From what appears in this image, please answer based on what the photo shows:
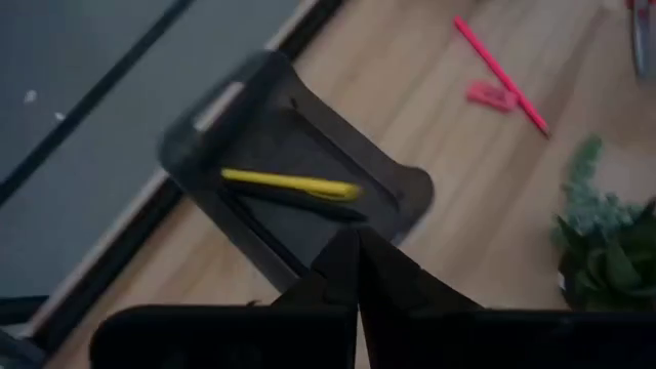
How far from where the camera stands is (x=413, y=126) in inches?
13.66

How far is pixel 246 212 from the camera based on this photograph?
12.96 inches

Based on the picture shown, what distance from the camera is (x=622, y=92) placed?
1.135 feet

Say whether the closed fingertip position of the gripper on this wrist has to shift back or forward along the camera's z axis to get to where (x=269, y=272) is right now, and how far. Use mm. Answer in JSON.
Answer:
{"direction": "forward", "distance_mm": 199}

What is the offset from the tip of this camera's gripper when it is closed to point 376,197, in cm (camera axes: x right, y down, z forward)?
(3.6, -1.0, 21.8)

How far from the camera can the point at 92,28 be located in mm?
1401

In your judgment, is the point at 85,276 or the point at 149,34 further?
the point at 149,34

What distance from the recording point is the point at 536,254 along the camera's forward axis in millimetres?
308

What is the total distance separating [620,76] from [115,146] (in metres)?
1.47

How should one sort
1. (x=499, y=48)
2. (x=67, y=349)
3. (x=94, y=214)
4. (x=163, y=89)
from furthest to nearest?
(x=163, y=89)
(x=94, y=214)
(x=499, y=48)
(x=67, y=349)

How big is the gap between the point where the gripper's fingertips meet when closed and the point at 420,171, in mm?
159

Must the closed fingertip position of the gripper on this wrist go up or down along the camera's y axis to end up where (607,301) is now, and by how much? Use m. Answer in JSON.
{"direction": "down", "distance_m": 0.059}

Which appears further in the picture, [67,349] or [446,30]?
[446,30]

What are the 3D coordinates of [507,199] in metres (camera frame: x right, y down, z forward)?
(0.174, 0.011, 0.323)

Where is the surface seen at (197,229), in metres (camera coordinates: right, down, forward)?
(-0.132, 0.041, 0.329)

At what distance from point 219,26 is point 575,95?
1400 millimetres

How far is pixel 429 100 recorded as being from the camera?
354 mm

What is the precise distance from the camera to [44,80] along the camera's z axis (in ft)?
4.41

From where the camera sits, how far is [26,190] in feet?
4.09

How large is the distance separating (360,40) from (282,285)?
27.9 cm

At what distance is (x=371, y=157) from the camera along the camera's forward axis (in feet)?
1.04

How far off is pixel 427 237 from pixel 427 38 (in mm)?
225

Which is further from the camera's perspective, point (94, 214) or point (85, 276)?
point (94, 214)

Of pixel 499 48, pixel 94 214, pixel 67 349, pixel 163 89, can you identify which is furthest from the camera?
pixel 163 89

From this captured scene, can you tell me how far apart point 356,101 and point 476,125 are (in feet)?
0.42

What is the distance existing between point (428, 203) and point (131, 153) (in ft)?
4.35

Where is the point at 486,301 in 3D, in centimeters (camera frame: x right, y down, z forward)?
(14.2, 10.4, 29.9)
